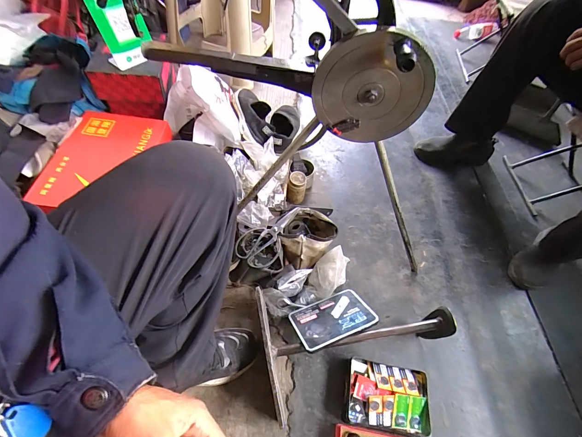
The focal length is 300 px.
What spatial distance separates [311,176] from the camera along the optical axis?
32.63 inches

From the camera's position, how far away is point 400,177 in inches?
36.14

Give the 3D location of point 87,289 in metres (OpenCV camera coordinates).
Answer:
(-0.192, 0.067, 0.283)

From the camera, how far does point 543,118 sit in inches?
38.35

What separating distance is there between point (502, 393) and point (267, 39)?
1293mm

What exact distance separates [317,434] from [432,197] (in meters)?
0.68

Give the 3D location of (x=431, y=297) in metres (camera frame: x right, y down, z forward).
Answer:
(0.339, 0.189, 0.722)

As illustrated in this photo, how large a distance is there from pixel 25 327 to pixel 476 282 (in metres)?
0.85

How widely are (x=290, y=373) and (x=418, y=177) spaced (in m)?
0.67

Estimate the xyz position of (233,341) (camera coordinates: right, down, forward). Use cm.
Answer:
(-11.5, 24.7, 60.2)

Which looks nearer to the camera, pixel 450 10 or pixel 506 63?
pixel 506 63

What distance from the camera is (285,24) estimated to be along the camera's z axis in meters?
1.67

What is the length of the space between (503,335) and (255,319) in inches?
22.46

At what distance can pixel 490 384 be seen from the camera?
638mm

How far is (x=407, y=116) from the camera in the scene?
453mm

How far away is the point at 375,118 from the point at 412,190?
49.7cm

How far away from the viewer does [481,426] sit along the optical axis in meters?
0.59

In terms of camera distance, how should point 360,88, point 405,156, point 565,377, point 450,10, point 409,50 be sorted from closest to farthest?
point 409,50 < point 360,88 < point 565,377 < point 405,156 < point 450,10

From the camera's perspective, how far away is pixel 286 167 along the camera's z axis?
792mm

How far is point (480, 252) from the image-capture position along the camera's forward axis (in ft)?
2.65

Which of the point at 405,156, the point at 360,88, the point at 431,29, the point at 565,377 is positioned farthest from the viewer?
the point at 431,29

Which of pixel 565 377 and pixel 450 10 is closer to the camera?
pixel 565 377

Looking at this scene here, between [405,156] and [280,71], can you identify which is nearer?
[280,71]
